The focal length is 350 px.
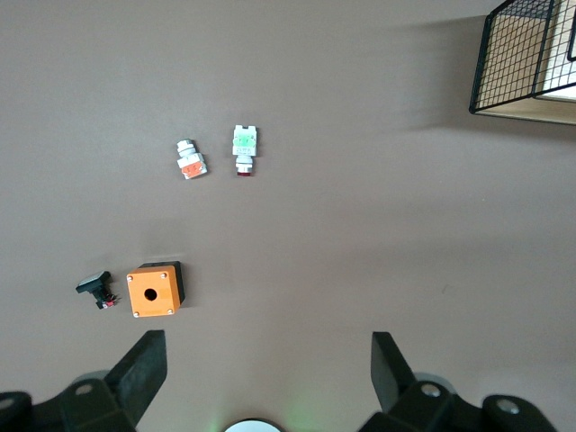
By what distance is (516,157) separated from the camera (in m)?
0.61

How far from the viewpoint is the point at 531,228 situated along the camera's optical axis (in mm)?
630

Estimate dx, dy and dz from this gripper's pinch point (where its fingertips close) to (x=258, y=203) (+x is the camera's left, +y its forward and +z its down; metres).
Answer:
(0.047, 0.456, -0.091)

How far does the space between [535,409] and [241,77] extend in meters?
0.59

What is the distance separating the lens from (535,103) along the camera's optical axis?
53.1cm

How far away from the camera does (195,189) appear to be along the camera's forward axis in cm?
61.6

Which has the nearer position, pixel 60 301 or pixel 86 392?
pixel 86 392

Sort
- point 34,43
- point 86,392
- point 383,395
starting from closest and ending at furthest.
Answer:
point 86,392, point 383,395, point 34,43

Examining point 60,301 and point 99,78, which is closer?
point 99,78

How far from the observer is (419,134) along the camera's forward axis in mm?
602

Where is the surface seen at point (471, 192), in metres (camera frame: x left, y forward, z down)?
(-0.321, 0.619, -0.049)

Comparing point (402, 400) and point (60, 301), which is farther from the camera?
point (60, 301)

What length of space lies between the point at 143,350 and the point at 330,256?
524 millimetres

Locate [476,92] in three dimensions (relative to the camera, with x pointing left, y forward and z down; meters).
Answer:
(-0.313, 0.583, -0.215)

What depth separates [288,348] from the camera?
0.67 meters

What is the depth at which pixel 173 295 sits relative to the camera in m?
0.59

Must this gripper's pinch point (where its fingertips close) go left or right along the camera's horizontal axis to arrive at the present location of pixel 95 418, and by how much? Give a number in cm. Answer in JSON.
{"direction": "left", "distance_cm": 3.9}

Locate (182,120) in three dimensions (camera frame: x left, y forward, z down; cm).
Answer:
(18.6, 59.6, -17.1)

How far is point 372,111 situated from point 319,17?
0.17 m

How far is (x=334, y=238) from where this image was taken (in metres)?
0.63

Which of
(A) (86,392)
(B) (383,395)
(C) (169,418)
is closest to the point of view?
(A) (86,392)

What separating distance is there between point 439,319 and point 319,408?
0.29 metres

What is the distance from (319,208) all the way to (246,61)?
27.7 centimetres

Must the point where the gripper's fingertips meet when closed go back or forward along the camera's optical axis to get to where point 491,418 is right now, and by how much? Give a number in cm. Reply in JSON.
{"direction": "back", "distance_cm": 7.1}

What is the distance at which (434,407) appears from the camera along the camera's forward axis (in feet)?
0.32

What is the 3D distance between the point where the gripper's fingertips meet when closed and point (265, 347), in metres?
0.54

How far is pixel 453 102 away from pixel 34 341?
88.6 cm
